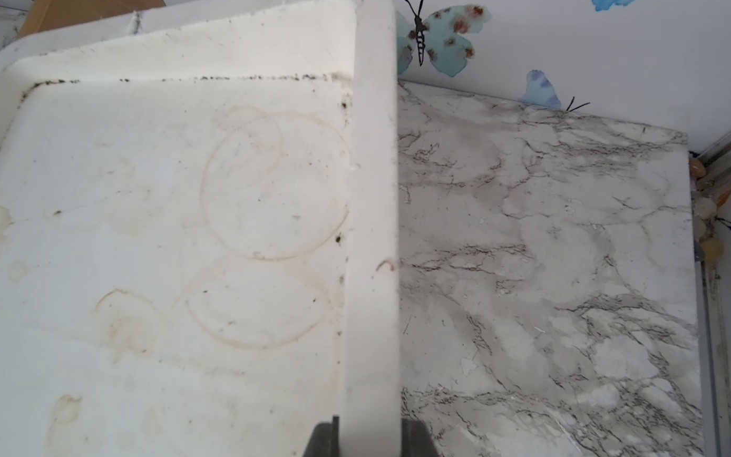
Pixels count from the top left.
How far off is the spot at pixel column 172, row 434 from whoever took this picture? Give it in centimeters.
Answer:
11.1 cm
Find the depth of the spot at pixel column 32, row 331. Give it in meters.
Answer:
0.130 m
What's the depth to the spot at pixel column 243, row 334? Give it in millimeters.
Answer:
121 mm
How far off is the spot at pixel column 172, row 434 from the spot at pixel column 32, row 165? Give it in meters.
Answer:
0.136 m
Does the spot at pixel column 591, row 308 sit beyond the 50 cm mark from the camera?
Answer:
no
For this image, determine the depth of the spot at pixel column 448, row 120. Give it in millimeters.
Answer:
448 mm
